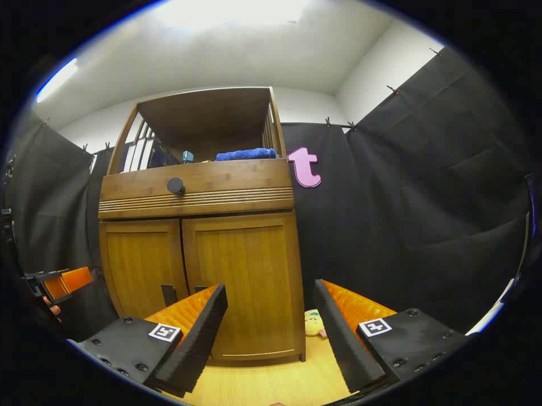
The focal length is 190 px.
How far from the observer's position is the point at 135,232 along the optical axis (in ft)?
1.143

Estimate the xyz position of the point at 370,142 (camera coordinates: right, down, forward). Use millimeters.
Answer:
(652, -448, 994)

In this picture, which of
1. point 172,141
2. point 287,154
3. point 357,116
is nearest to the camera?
point 172,141

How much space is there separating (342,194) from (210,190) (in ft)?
2.714

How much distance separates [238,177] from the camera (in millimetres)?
420

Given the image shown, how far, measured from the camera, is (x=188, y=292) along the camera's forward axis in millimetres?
344

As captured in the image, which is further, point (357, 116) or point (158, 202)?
point (357, 116)

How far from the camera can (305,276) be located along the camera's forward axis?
2.932ft

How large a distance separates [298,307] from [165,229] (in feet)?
1.261

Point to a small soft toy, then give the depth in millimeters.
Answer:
(314, 322), 598 millimeters

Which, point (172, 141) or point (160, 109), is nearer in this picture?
point (160, 109)

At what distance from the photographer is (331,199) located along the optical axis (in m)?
0.988

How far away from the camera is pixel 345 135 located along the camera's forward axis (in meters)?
1.202

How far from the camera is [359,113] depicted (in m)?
1.544

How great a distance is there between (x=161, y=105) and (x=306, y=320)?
121.5 centimetres

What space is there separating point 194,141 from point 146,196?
1.848ft

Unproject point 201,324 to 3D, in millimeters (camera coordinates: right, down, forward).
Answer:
(-40, 80, 77)

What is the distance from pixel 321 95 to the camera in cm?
187.0
